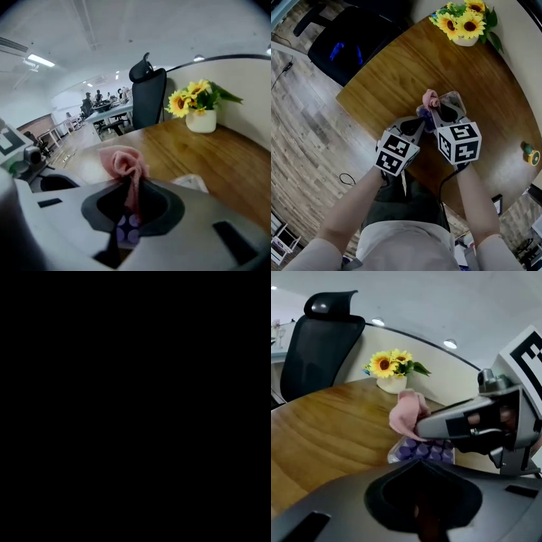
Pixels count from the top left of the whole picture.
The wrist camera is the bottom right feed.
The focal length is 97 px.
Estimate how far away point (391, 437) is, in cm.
17.0
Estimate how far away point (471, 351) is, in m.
3.447
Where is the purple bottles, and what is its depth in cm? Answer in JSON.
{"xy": [426, 452], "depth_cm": 13.5}
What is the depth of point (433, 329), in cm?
356.7
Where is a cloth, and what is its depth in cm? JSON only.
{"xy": [407, 413], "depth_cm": 11.5}
